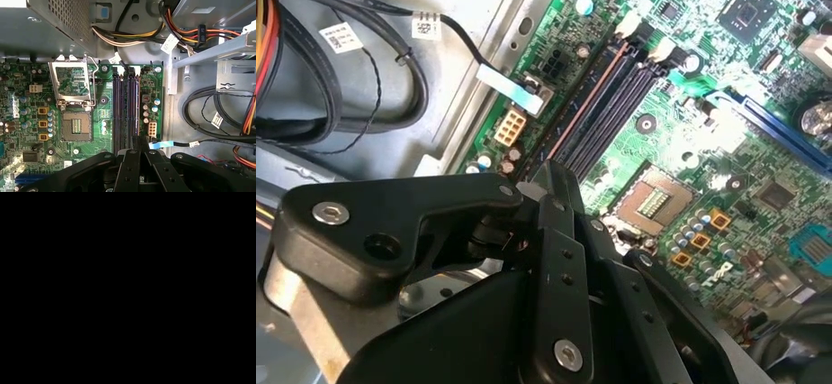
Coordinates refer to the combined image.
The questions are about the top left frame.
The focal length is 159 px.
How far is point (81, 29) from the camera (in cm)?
15.1
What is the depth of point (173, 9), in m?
0.161
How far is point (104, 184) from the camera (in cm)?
10.7
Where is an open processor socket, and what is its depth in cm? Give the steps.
Pixel: (76, 126)
Endpoints: (61, 126), (90, 127)
Span in the image = sqrt((90 - 61)^2 + (127 - 126)^2) = 29 px
Actual span ≈ 4.0 cm
Distance from the camera = focal length * actual span / span in the image = 159 * 4.0 / 29 = 21.9 cm
